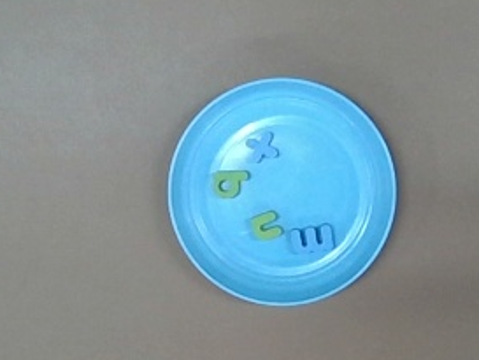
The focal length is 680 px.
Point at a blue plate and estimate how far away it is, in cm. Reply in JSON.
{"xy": [339, 160], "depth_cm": 60.9}
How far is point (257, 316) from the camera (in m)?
0.638
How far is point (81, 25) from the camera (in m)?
0.594
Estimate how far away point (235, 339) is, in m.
0.641
